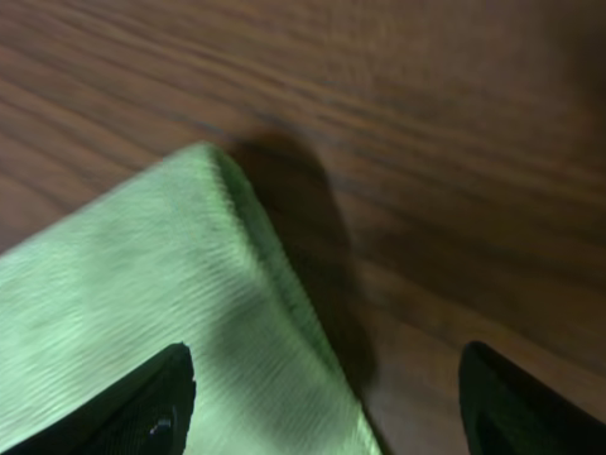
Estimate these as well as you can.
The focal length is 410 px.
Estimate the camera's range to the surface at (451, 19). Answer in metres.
0.142 metres
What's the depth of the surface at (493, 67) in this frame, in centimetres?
13.8 centimetres
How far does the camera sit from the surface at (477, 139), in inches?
5.4 inches
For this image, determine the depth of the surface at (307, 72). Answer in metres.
0.151 metres
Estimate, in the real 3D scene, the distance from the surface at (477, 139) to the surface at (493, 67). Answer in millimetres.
26 millimetres
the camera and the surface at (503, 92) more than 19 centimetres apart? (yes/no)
no
